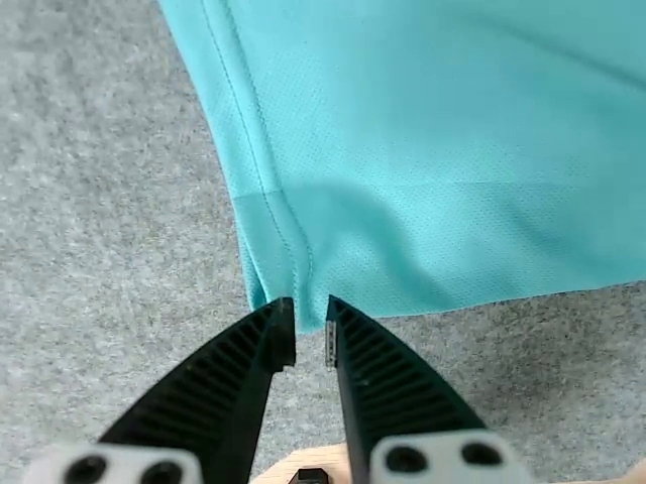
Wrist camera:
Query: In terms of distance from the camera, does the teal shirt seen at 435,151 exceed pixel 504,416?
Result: Nope.
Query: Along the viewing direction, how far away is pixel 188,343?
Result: Approximately 22.3 centimetres.
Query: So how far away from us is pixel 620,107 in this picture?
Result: Approximately 17.1 centimetres.
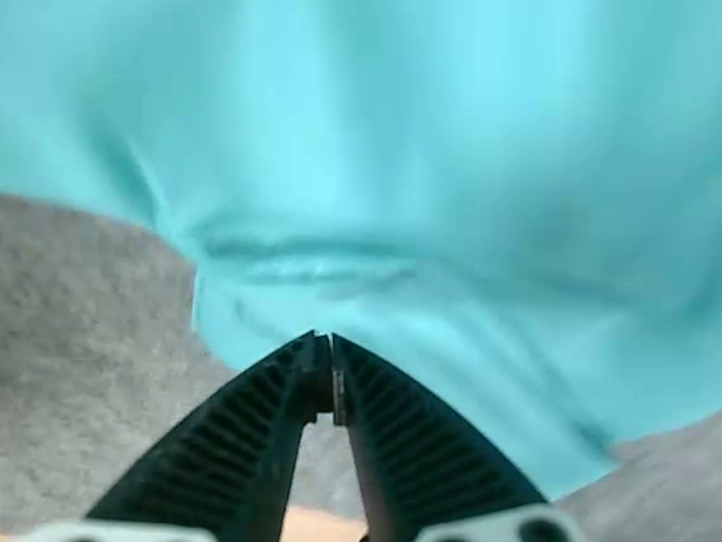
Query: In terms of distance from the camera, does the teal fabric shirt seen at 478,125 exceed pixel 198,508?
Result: Yep.
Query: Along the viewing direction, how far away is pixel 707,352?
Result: Approximately 14.9 centimetres.
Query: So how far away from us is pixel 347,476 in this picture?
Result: Approximately 18.2 centimetres.
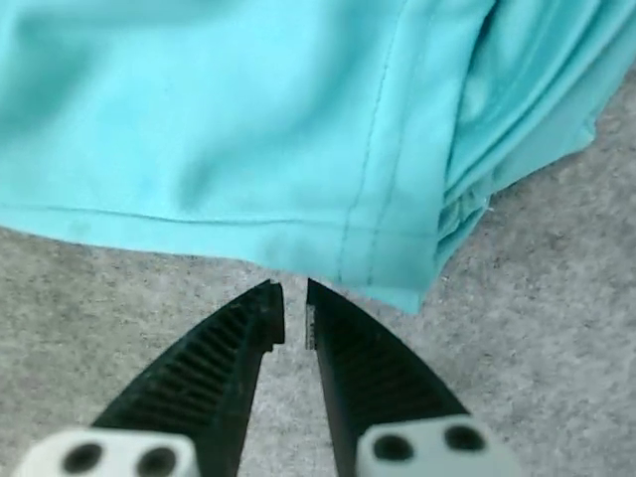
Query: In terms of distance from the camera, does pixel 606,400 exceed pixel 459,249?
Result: Yep.
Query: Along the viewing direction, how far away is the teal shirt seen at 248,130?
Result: Approximately 12.4 centimetres.
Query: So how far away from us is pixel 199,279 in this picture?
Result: Approximately 15.5 centimetres.
